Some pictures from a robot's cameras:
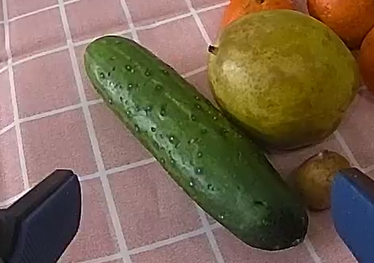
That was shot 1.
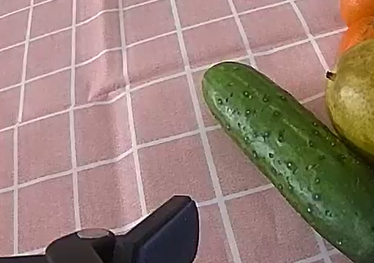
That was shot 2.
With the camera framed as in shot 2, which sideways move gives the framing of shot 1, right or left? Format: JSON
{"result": "right"}

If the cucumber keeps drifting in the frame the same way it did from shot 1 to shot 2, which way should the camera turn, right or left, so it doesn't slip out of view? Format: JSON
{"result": "right"}

